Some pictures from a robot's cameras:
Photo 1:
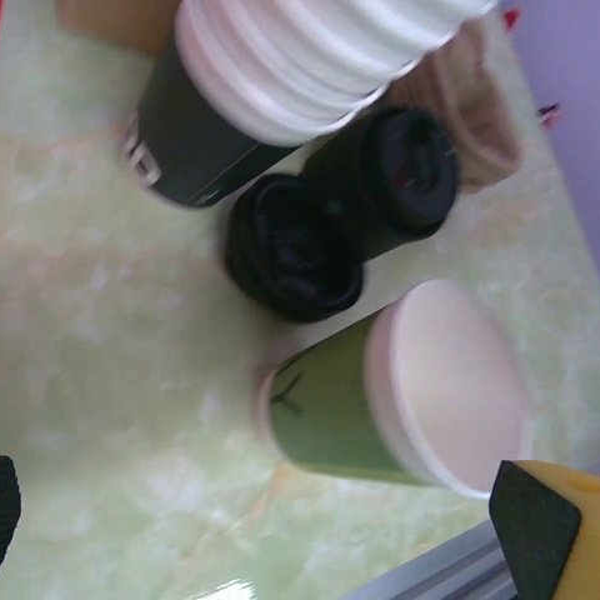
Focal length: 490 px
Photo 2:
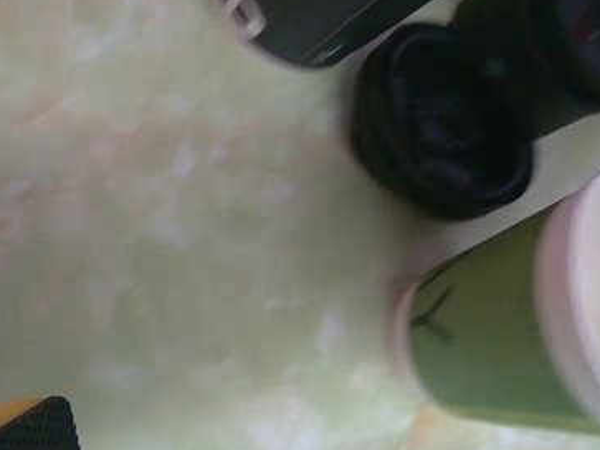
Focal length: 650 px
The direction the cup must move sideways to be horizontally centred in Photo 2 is left.
